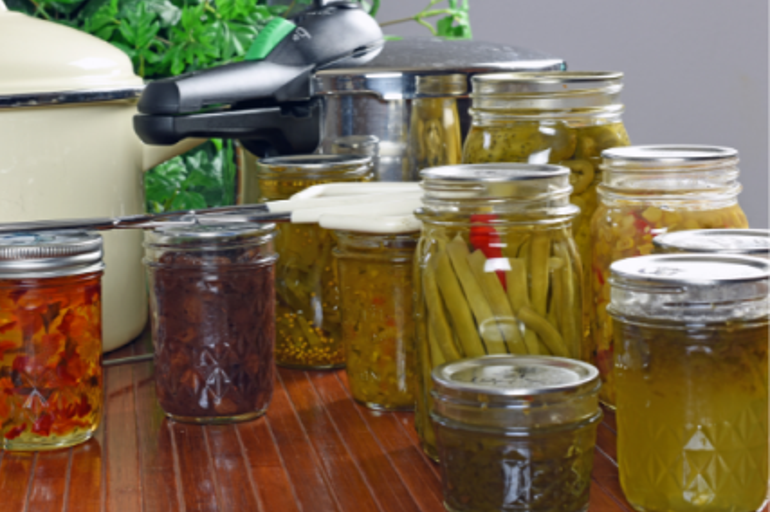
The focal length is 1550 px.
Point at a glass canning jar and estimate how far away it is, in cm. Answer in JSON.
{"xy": [493, 269], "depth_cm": 76.1}
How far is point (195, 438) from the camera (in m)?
0.833
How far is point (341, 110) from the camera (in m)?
0.993
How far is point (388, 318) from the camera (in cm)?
86.3
